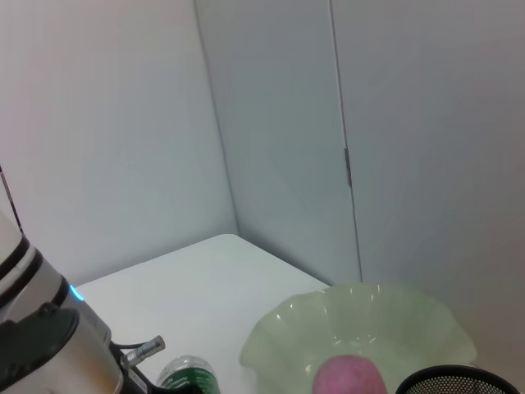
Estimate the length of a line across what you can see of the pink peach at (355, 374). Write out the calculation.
Physical size ≈ 5.7 cm
Edges: (316, 374), (381, 374)
Size in the image = 381 − 316 = 65 px
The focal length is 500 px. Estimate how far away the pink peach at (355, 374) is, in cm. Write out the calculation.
Distance = focal length × physical size / size in the image = 500 × 5.7 / 65 = 43.8 cm
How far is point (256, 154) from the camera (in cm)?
79.6
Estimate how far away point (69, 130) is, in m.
0.795
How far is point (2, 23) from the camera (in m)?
0.717
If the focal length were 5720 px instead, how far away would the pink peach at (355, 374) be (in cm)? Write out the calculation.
Distance = focal length × physical size / size in the image = 5720 × 5.7 / 65 = 501.6 cm
